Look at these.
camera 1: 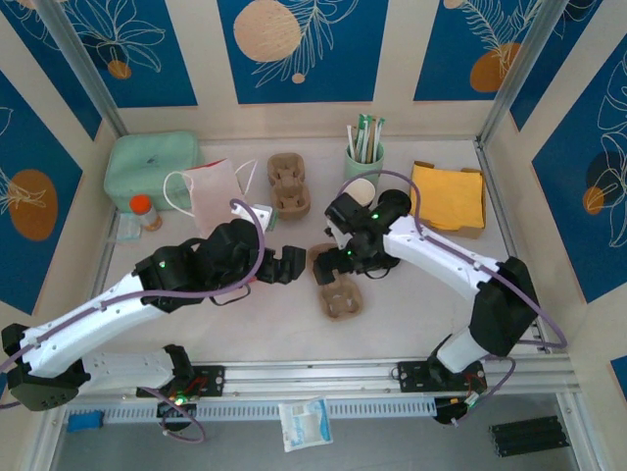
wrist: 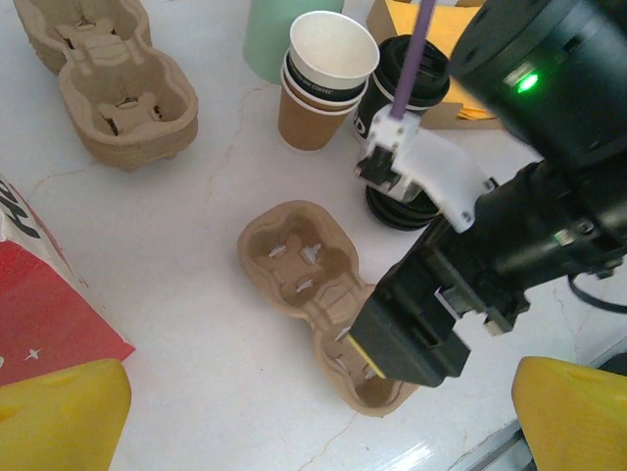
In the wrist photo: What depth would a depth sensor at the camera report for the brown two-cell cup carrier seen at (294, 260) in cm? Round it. about 41 cm
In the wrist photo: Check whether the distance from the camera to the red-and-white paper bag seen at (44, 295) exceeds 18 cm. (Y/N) N
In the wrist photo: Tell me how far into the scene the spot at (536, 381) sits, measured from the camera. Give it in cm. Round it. about 8 cm
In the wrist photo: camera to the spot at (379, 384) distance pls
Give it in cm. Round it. about 36 cm
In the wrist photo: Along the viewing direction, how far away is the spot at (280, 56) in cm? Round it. about 46 cm
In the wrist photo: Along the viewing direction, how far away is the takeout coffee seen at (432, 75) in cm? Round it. about 40 cm
